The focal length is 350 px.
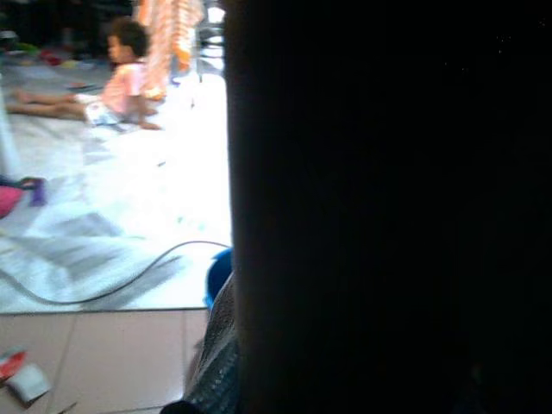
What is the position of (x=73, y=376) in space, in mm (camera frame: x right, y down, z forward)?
(-467, 399, 804)

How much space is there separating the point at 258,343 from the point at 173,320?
0.98m

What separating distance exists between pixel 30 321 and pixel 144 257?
33.2cm

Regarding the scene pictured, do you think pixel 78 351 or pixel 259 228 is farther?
pixel 78 351

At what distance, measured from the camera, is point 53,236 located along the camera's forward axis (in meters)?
1.13

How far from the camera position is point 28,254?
105.7 centimetres

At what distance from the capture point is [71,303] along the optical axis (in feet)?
3.13

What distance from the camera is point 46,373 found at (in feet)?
2.63

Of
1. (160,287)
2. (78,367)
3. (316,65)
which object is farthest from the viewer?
(160,287)

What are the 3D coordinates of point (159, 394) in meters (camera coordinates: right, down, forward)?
(-0.267, 0.438, 0.798)

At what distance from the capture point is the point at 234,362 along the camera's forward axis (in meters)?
0.06

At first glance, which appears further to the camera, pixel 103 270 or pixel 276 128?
pixel 103 270

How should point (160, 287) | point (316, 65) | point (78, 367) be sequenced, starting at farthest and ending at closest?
point (160, 287) > point (78, 367) > point (316, 65)

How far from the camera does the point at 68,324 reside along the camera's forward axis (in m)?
0.90

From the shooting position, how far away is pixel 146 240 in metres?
1.19

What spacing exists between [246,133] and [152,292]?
1067 millimetres

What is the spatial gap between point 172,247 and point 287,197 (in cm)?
118.5

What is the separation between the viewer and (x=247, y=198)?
53 millimetres

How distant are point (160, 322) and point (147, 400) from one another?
20.0cm

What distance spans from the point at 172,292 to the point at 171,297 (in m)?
0.02

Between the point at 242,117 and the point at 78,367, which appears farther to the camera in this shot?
the point at 78,367

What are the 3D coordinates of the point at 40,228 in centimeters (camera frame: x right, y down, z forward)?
(-78.0, 8.4, 115.1)

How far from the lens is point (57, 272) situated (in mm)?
1022
